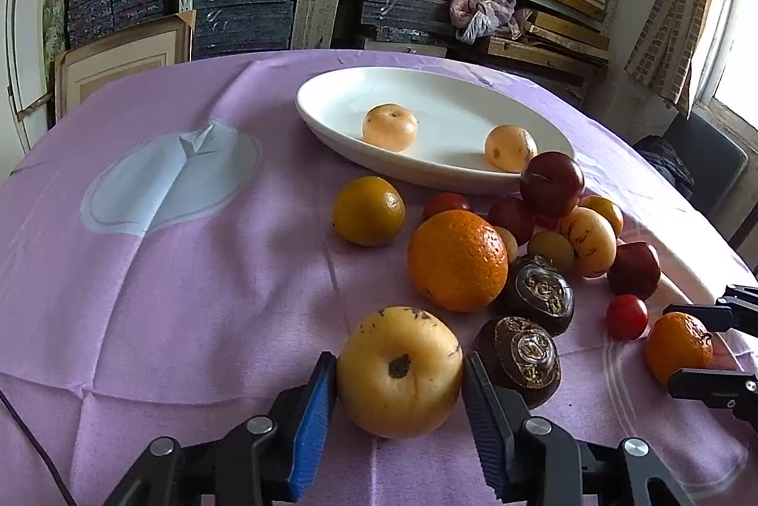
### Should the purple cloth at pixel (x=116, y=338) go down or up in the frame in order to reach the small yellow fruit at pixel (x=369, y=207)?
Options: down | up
up

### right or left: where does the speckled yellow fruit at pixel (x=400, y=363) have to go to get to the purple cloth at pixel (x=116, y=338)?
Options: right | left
left

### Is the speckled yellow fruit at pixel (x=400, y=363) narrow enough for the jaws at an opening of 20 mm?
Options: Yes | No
No

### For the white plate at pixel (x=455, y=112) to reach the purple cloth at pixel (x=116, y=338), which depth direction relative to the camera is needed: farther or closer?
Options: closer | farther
closer

